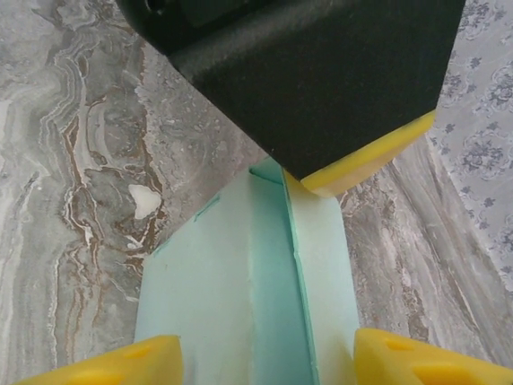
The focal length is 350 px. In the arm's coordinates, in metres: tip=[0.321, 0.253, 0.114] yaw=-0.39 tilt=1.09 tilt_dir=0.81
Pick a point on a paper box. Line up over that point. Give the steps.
Paper box: pixel (234, 305)
Spot straight below the gripper: (266, 348)
Offset right in the image ≈ -0.006 m
Offset up in the image ≈ 0.012 m
Image right, in the arm's axes = (cos(yaw), sin(yaw)) = (cos(-0.39), sin(-0.39)) = (0.925, -0.380)
Image up, in the arm's axes = (-sin(yaw), cos(yaw)) = (0.380, 0.925)
Move = offset right × image right + offset up × image up = -0.006 × (0.925, -0.380) + 0.012 × (0.380, 0.925) = (-0.001, 0.013) m
New position = tip + move = (0.321, 0.253) + (-0.001, 0.013) = (0.320, 0.266) m
Length of the move = √((-0.001)² + 0.013²) = 0.013 m
Lined up already (within 0.02 m)? 0.013 < 0.02, so yes
